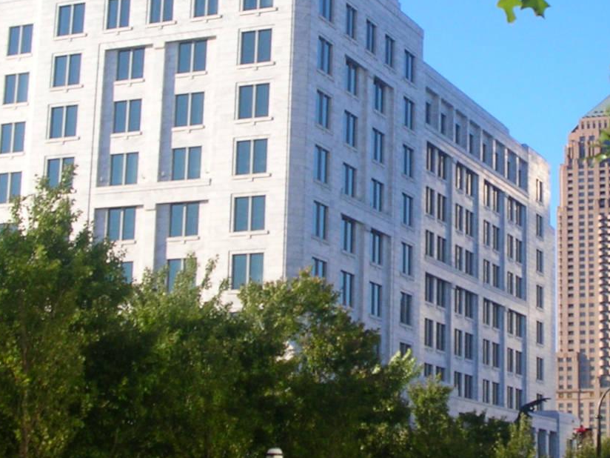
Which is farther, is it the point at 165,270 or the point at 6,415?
the point at 165,270

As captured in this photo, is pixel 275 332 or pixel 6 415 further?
pixel 275 332

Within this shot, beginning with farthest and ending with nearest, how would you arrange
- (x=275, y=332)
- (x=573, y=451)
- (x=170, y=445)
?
(x=573, y=451)
(x=275, y=332)
(x=170, y=445)

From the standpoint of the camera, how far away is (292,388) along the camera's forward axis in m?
40.4

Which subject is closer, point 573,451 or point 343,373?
point 343,373

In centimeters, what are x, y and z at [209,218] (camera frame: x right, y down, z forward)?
(-543, -56, 7145)

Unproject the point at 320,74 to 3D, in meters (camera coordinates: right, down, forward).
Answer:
(0.97, -9.03, 72.14)

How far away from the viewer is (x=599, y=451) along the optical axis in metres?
54.5

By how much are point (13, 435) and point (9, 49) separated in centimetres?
5729

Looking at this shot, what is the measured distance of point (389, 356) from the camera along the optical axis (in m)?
77.6

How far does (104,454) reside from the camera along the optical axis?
3119 centimetres

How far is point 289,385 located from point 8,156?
4338 cm

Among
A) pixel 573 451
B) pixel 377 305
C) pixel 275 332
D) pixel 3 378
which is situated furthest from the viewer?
pixel 377 305

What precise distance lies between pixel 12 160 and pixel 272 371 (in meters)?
43.5

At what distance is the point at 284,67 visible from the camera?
7051 cm

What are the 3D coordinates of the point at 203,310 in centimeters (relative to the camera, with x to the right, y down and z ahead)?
(-320, 261, 3989)

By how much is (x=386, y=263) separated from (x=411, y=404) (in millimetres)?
23659

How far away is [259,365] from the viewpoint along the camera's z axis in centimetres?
3977

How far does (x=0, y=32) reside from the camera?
82121 mm

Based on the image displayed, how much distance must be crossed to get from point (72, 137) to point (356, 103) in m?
17.3

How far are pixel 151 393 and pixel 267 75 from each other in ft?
130

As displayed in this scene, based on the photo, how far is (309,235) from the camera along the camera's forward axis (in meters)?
70.0

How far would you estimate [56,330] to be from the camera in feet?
92.3
